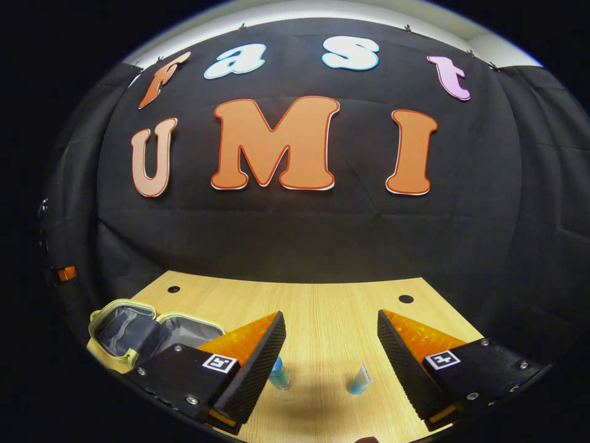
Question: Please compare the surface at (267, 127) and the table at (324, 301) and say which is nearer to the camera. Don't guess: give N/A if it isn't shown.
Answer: surface at (267, 127)

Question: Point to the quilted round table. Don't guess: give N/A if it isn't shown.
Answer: N/A

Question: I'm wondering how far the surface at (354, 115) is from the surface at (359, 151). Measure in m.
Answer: 0.122

